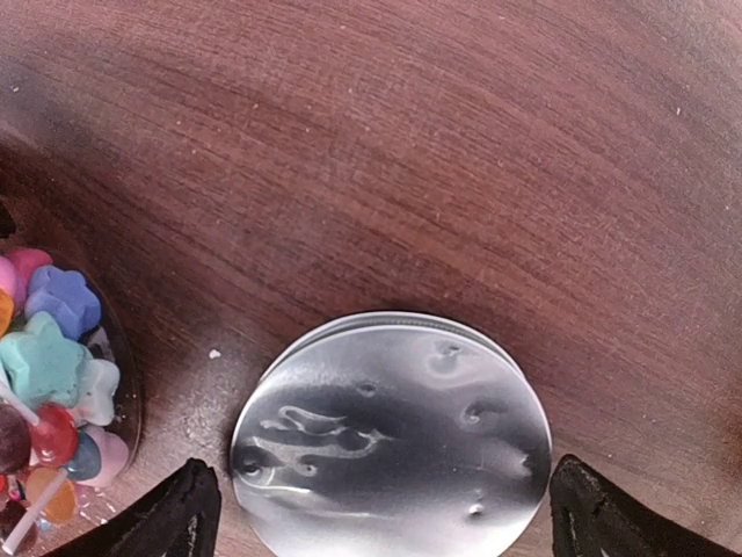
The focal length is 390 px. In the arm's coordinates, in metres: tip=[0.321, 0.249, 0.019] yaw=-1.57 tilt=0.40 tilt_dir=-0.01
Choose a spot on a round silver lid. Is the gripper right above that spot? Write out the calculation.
Round silver lid: pixel (390, 440)
Spot straight below the gripper: (382, 486)
Error right in the picture ~ 0.002 m
Error up in the picture ~ 0.016 m
Picture right, in the arm's axes = (cos(yaw), sin(yaw)) = (cos(-1.57), sin(-1.57)) = (0.001, -1.000)
Picture up, in the arm's axes = (-sin(yaw), cos(yaw)) = (1.000, 0.001)
Move = error right * picture right + error up * picture up = 0.002 * (0.001, -1.000) + 0.016 * (1.000, 0.001) = (0.016, -0.002) m
Goal = tip + move = (0.321, 0.249) + (0.016, -0.002) = (0.337, 0.247) m
Length of the move = sqrt(0.016**2 + (-0.002)**2) = 0.016 m
Lined up (within 0.02 m)? 0.016 < 0.02, so yes
